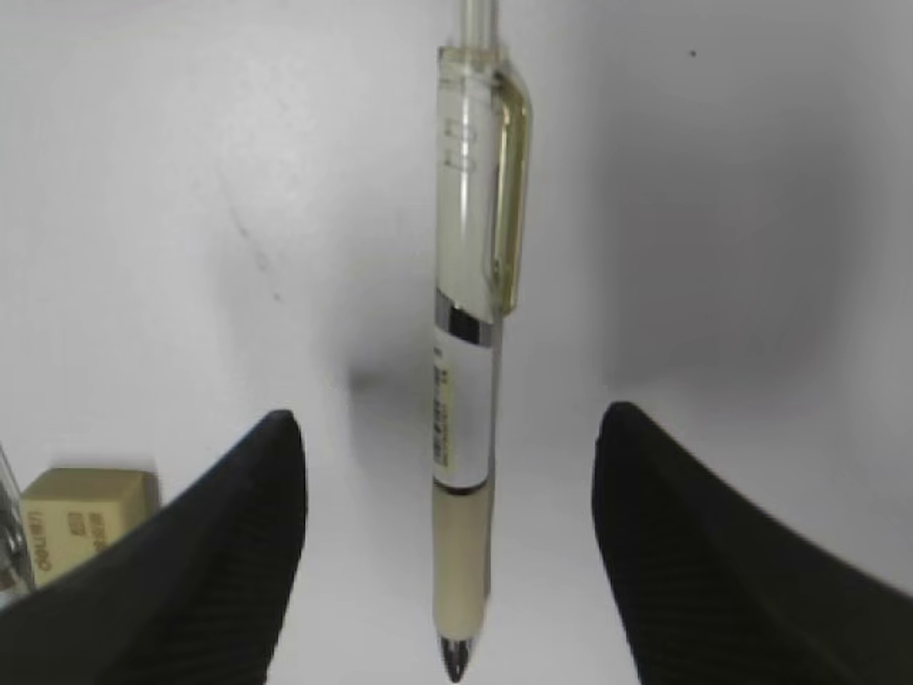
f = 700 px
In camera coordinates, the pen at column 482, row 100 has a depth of 11.3cm.
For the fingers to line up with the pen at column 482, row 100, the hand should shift 0.5cm right.
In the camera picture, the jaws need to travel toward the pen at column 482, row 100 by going up.
